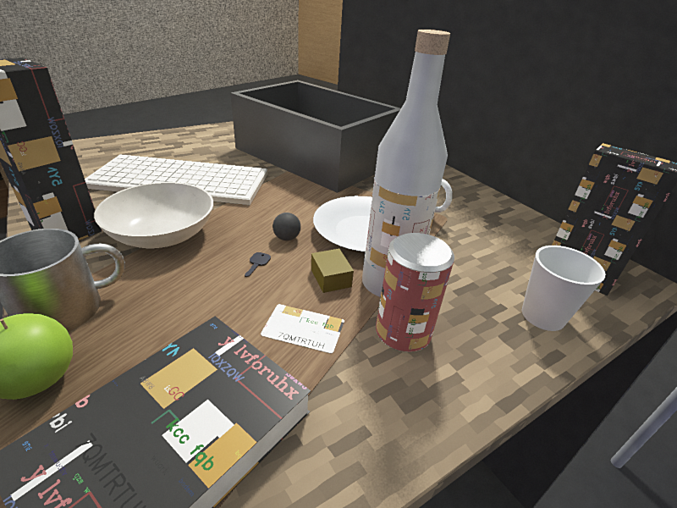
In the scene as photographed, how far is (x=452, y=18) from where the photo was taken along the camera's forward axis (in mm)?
783

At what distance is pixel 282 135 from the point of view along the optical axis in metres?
0.78

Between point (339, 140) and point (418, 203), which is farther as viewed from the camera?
point (339, 140)

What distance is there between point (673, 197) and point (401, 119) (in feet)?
1.45

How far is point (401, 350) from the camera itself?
17.29 inches

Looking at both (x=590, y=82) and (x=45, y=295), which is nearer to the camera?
(x=45, y=295)

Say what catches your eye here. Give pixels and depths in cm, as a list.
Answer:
- block [332, 270]: 50.9 cm
- mug [55, 283]: 40.3 cm
- box [615, 207]: 49.9 cm
- ball [286, 226]: 57.9 cm

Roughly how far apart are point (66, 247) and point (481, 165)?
73.2 cm

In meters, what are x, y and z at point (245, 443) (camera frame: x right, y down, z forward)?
(-0.074, 0.150, 0.314)

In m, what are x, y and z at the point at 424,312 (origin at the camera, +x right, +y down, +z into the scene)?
(0.088, 0.060, 0.406)

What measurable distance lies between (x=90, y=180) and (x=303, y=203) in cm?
37.6

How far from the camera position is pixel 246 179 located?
733mm

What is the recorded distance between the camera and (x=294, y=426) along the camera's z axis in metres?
0.36

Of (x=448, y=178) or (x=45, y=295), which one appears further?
(x=448, y=178)

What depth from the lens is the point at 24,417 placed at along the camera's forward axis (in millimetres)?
354

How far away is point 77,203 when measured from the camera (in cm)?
55.4

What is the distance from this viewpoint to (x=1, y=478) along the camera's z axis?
282mm

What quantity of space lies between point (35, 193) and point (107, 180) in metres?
0.20
